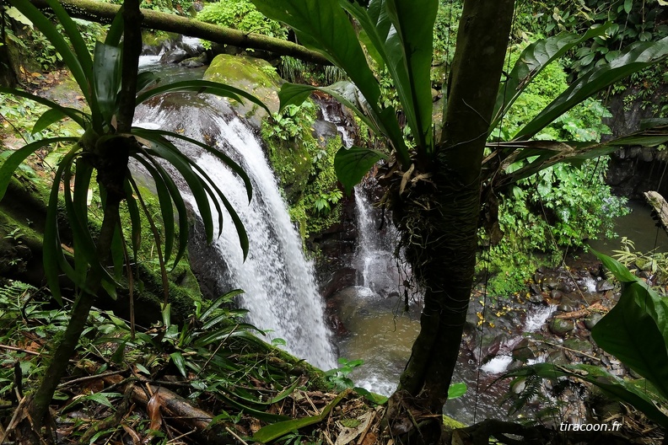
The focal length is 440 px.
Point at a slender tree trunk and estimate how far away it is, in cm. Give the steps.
Position in the image: (73, 324)
Opposite edges: (35, 427), (119, 200)
Span in pixels = √((119 − 35)² + (427 − 200)²) = 242 px
True span ≈ 84.5 cm
Depth = focal length × true span / span in pixels = 440 × 84.5 / 242 = 153.6 cm
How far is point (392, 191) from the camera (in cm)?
180.7
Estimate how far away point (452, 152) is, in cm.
170.1
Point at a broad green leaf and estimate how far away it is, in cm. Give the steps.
Position in the image: (200, 90)
Opposite edges: (139, 93), (266, 105)
Span in pixels = √((266 − 139)² + (105 − 93)²) = 128 px
True span ≈ 50.0 cm
Depth = focal length × true span / span in pixels = 440 × 50.0 / 128 = 171.9 cm
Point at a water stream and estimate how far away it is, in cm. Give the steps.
Position in the image: (262, 224)
Opposite edges: (189, 95), (323, 368)
Span in pixels = √((323 − 189)² + (368 − 95)²) = 304 px
True span ≈ 311.8 cm
Depth = focal length × true span / span in pixels = 440 × 311.8 / 304 = 451.3 cm
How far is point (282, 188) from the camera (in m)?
4.938
